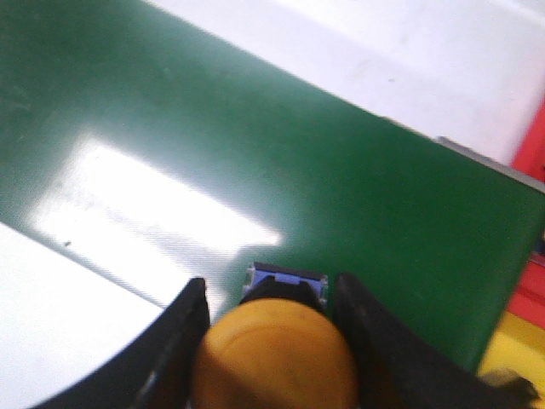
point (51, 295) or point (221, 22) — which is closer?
point (51, 295)

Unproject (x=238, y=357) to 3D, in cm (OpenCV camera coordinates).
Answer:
(-0.6, 3.2, 8.3)

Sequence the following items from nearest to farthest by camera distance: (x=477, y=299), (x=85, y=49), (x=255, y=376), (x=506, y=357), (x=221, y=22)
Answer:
(x=255, y=376), (x=477, y=299), (x=85, y=49), (x=506, y=357), (x=221, y=22)

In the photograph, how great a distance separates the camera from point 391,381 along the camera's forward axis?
69 mm

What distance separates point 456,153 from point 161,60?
6.93 inches

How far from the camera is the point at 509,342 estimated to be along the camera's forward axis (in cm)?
28.5

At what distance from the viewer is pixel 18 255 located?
30.1 centimetres

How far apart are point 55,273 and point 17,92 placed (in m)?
0.13

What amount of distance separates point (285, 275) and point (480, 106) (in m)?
0.27

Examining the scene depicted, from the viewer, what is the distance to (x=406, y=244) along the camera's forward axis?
0.23 metres

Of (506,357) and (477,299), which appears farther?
(506,357)

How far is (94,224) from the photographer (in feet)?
0.76

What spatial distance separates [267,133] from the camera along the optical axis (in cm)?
23.8

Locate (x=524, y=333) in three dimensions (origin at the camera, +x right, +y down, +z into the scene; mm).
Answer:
(168, 91, 278)

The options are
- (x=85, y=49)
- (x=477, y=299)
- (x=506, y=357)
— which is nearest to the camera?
(x=477, y=299)

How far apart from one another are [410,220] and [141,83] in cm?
17.0

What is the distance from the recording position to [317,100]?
0.24 metres

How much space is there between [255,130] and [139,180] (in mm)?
71

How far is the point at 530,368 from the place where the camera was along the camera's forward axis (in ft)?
0.93

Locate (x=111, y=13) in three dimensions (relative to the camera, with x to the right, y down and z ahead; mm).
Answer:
(-93, -107, 249)

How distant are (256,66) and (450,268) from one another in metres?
0.15

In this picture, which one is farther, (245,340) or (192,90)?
(192,90)

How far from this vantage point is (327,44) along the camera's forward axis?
32.3 centimetres
